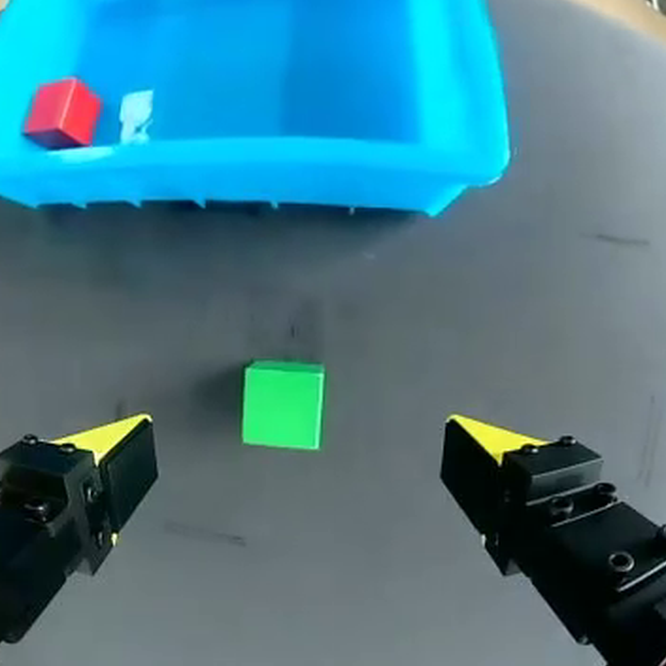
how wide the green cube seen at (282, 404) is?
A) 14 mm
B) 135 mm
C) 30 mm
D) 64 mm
C) 30 mm
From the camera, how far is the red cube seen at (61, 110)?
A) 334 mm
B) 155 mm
B) 155 mm
